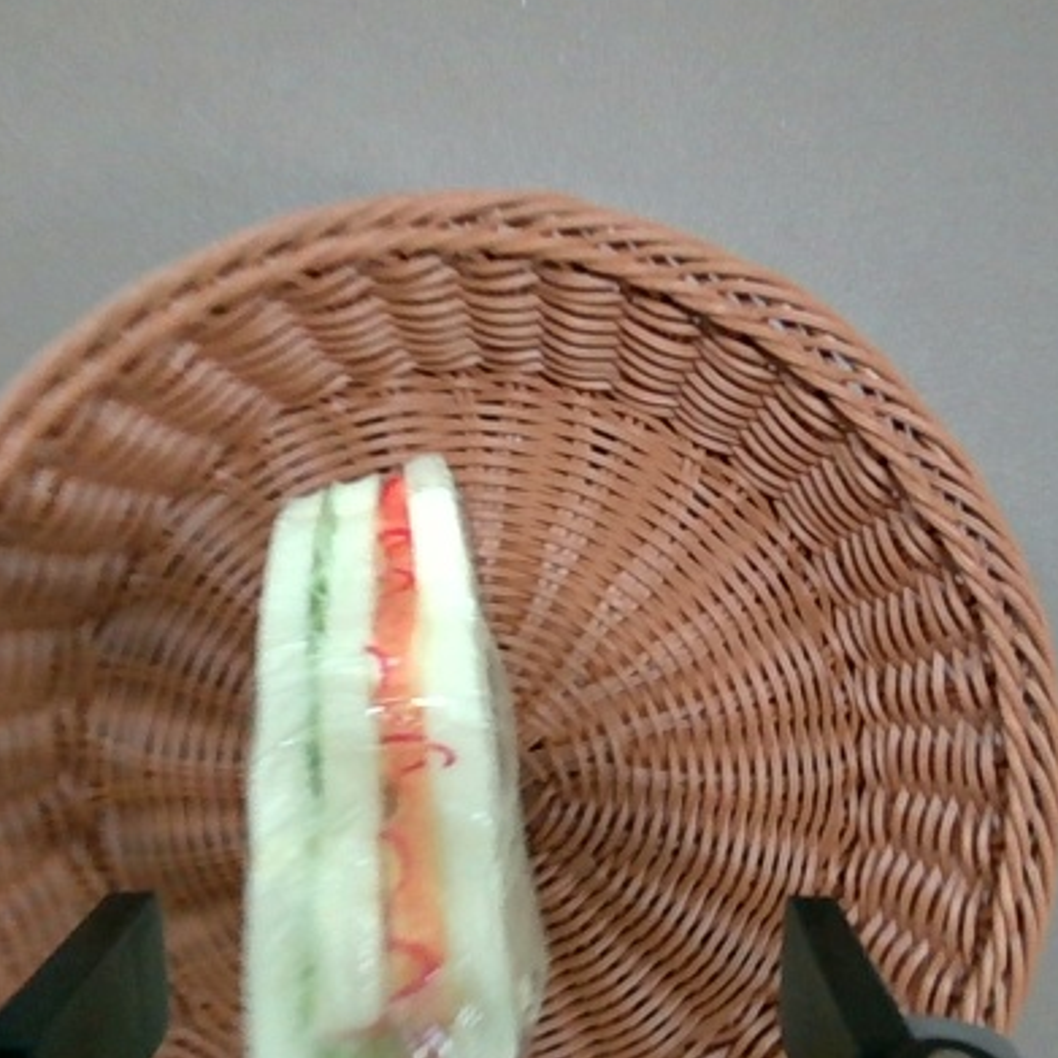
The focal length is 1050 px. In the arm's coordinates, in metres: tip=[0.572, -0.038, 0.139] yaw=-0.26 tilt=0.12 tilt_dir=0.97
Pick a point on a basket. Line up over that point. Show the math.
Basket: at (764, 618)
Going straight down, the gripper lands at: (487, 833)
Offset right in the image ~ 0.075 m
Offset up in the image ~ 0.032 m
Image right, in the arm's axes = (cos(yaw), sin(yaw)) = (cos(-0.26), sin(-0.26)) = (0.966, -0.257)
Image up, in the arm's axes = (-sin(yaw), cos(yaw)) = (0.257, 0.966)
Move = offset right * image right + offset up * image up = 0.075 * (0.966, -0.257) + 0.032 * (0.257, 0.966) = (0.081, 0.012) m
New position = tip + move = (0.572, -0.038) + (0.081, 0.012) = (0.653, -0.026) m
Distance to move = sqrt(0.081**2 + 0.012**2) = 0.082 m
Lined up to begin with (within 0.02 m)? 0.082 >= 0.02, so no
